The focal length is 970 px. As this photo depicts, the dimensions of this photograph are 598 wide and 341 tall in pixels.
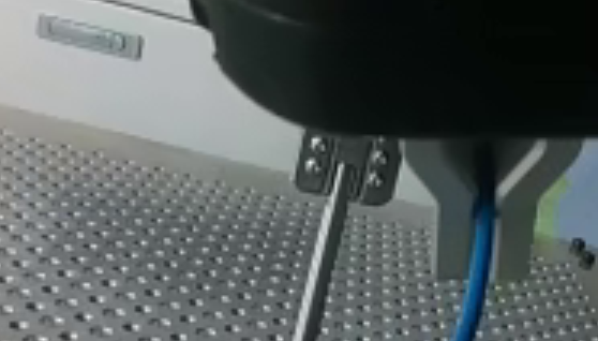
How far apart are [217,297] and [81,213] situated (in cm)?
10.8

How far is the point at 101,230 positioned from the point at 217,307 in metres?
0.10

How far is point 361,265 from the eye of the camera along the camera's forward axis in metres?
0.56

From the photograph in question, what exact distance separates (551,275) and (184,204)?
0.24m

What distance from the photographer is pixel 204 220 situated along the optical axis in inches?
22.68

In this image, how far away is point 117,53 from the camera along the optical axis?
1.16 m

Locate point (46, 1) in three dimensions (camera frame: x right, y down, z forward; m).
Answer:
(-0.282, -0.189, 1.155)

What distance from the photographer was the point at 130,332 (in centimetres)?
41.5

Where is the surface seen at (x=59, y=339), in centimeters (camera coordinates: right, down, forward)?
(-9.5, 6.7, 39.8)

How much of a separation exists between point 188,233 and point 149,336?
0.14 m

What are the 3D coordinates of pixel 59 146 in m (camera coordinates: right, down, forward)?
(-0.153, -0.015, 0.653)

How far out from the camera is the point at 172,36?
3.787ft

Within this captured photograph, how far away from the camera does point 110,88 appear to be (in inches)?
45.81

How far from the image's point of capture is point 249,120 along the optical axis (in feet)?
3.81

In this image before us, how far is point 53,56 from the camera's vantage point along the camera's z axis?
1.16 metres

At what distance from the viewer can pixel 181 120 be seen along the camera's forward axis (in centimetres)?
116.6

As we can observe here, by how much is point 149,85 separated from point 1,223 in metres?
0.67
